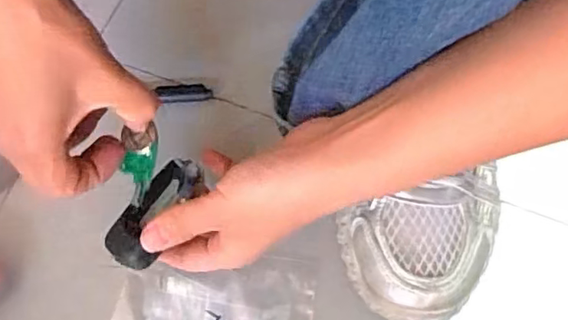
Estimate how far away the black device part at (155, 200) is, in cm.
33.0
